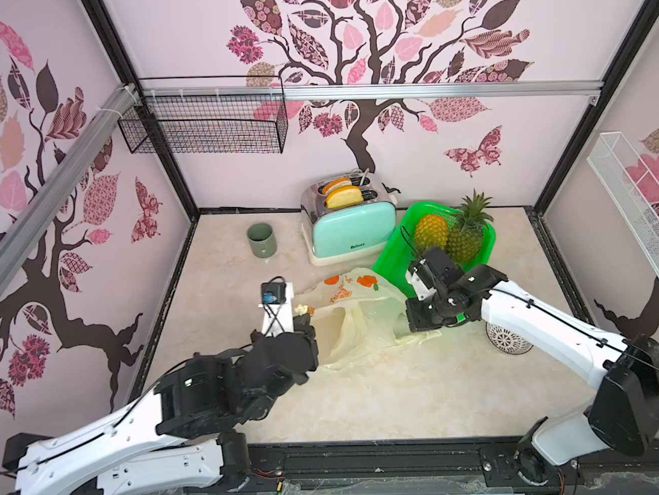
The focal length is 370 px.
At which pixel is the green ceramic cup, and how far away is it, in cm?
(261, 236), 108.0 cm
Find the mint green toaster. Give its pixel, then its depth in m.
(352, 234), 0.986 m
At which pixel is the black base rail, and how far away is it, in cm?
(341, 469), 76.3 cm
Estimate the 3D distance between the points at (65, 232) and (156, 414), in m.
0.509
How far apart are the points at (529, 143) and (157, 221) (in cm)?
112.4
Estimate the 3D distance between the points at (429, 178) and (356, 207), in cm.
34.9
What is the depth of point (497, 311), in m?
0.546
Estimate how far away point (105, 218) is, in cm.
84.3
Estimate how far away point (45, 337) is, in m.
0.673
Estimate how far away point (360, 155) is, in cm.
112.9
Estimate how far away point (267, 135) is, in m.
0.858
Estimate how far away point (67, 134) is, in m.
0.728
